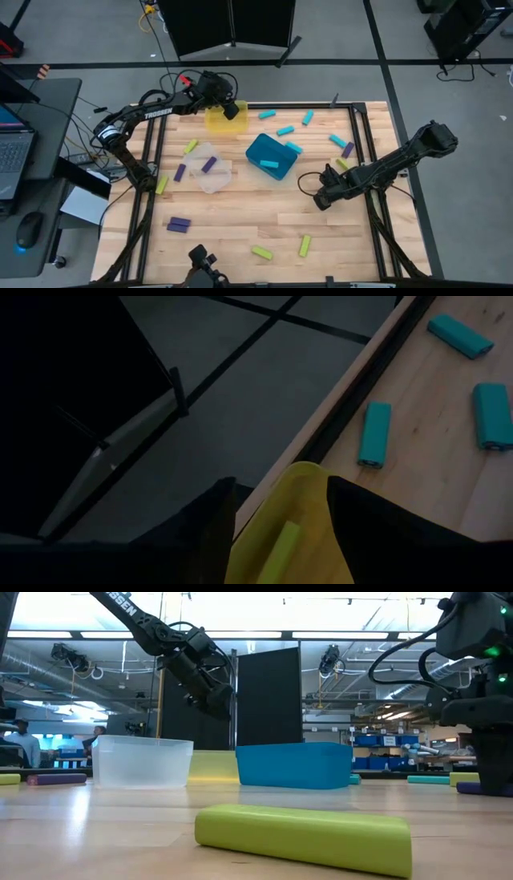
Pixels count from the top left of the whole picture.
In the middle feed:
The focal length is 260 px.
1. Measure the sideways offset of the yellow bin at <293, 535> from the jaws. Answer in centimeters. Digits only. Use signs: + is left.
-2.0
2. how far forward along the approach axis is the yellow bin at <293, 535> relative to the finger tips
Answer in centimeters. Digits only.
8.3
